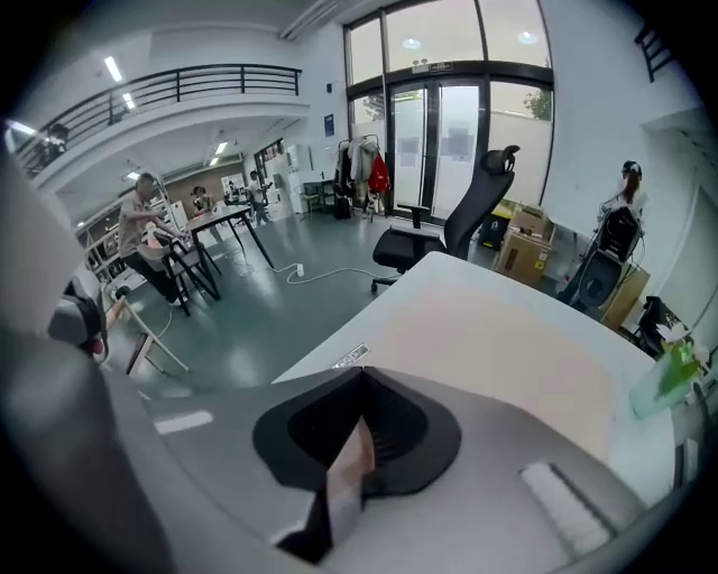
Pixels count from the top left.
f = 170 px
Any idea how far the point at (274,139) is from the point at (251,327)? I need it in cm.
576 centimetres
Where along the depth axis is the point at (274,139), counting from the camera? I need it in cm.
387 centimetres
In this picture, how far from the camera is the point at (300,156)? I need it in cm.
322 centimetres
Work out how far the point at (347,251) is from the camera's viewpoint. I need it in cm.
201 centimetres
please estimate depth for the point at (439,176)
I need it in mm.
2291 millimetres
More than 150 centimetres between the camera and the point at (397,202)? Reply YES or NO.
YES
